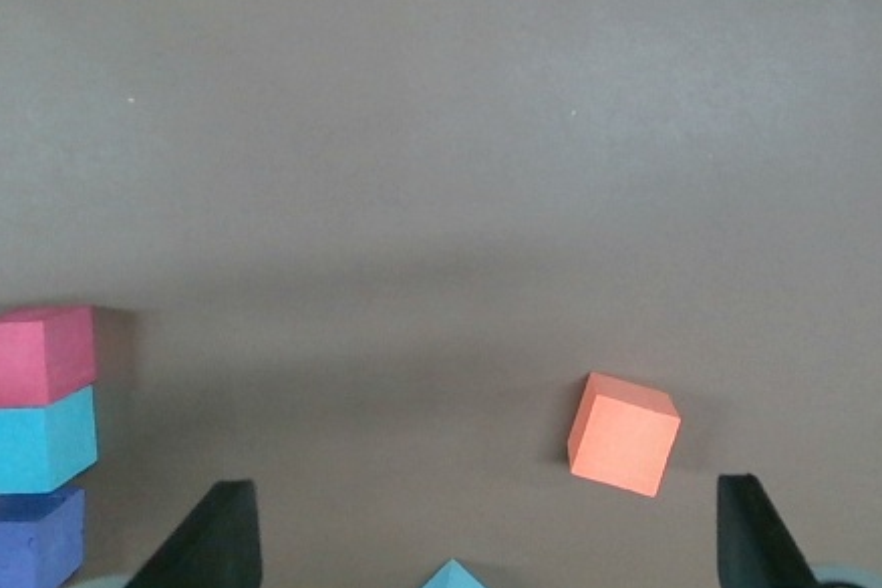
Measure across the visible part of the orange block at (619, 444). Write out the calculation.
Physical size ≈ 7.4 cm
Edge pixels: (608, 485), (638, 384)
Size in the image = sqrt((638 - 608)^2 + (485 - 384)^2) = 105 px
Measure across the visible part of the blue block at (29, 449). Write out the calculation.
Physical size ≈ 6.0 cm
Edge pixels: (27, 408), (33, 492)
Size in the image = sqrt((33 - 27)^2 + (492 - 408)^2) = 84 px
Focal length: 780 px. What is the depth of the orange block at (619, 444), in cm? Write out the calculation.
Depth = focal length * physical size / size in the image = 780 * 7.4 / 105 = 55.0 cm
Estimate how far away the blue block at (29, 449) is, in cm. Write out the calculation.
Depth = focal length * physical size / size in the image = 780 * 6.0 / 84 = 55.7 cm
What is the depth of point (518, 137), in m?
0.583
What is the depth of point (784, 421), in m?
0.596
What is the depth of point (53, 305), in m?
0.590
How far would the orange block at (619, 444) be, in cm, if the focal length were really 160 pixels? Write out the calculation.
Depth = focal length * physical size / size in the image = 160 * 7.4 / 105 = 11.3 cm
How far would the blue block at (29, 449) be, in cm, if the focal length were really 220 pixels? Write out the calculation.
Depth = focal length * physical size / size in the image = 220 * 6.0 / 84 = 15.7 cm
